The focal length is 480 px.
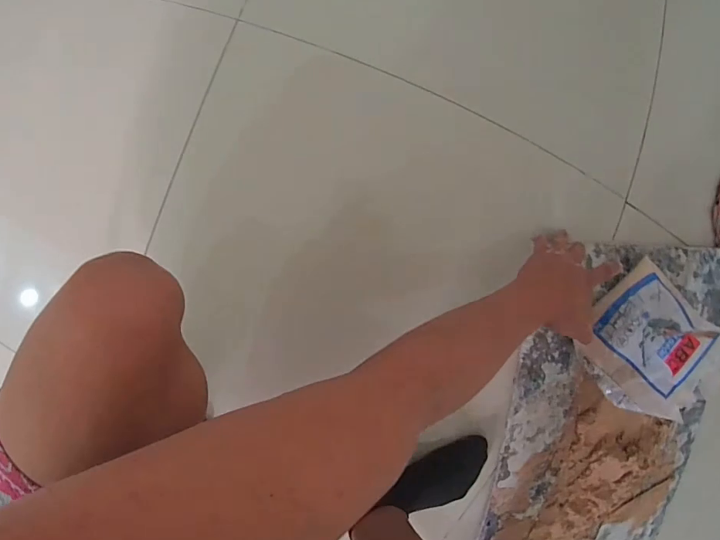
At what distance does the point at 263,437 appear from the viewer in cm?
19.8

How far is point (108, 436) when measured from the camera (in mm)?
260

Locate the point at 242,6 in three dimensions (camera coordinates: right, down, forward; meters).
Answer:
(-0.139, -0.351, 0.549)

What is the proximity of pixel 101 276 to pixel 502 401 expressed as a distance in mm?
544

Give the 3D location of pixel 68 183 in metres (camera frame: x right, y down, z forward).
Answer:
(-0.413, -0.125, 0.582)

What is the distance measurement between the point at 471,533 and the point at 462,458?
0.16 meters

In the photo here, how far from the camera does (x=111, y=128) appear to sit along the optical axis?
1.870 feet

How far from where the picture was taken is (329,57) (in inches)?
22.65

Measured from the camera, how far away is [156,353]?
0.981 ft

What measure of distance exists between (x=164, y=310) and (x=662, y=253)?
0.68 metres

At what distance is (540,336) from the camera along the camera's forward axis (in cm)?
62.7

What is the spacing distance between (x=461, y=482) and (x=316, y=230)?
41.7 centimetres

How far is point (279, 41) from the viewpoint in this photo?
56.5 centimetres

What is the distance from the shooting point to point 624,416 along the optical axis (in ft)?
2.16

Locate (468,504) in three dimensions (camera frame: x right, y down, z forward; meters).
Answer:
(0.189, 0.361, 0.673)

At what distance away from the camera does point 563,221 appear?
669 mm
